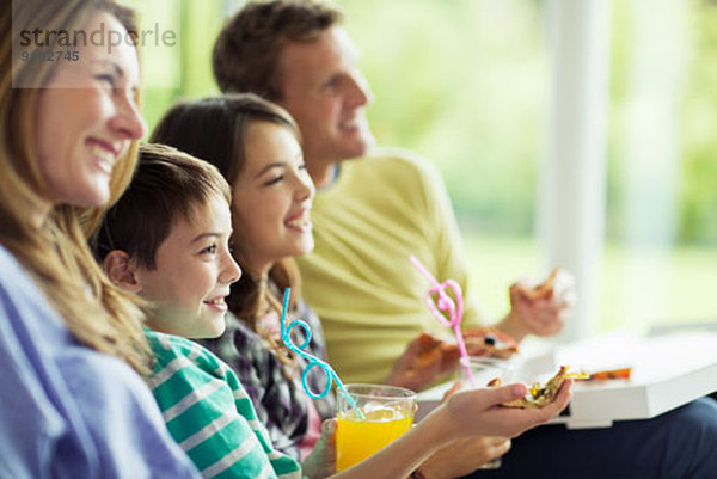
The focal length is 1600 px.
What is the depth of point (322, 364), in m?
1.733
